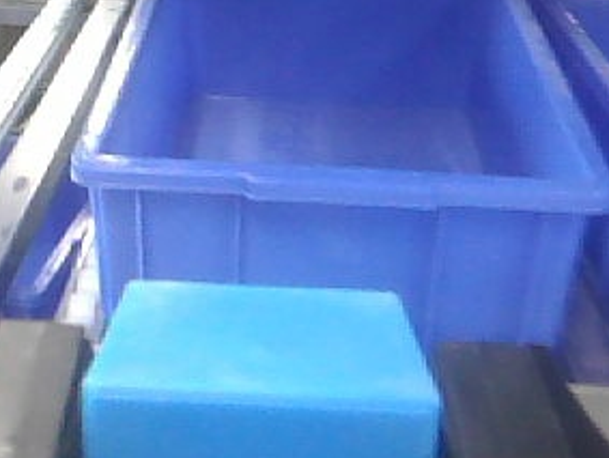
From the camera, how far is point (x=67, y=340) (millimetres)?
Around 108 mm.
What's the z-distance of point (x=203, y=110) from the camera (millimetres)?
It's roughly 1129 mm from the lens.
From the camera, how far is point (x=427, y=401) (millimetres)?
103 mm.
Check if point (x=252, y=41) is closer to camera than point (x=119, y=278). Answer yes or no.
No
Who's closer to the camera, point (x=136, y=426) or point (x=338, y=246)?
Point (x=136, y=426) is in front.
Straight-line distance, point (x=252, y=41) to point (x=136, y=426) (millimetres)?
It comes to 1059 mm.
